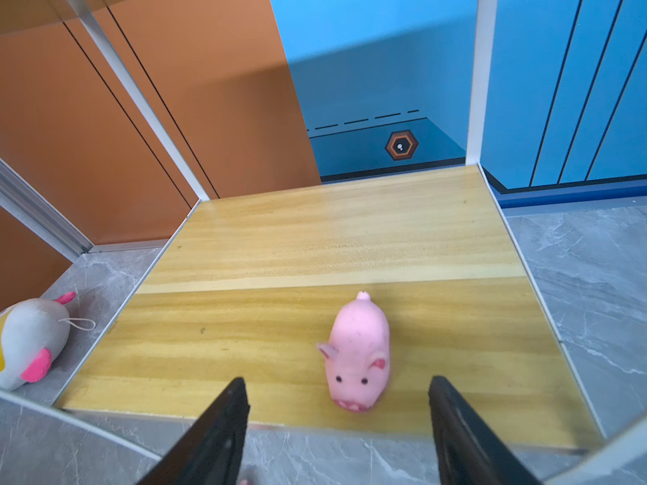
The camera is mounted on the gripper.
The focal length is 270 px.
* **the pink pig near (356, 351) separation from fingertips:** 0.028 metres
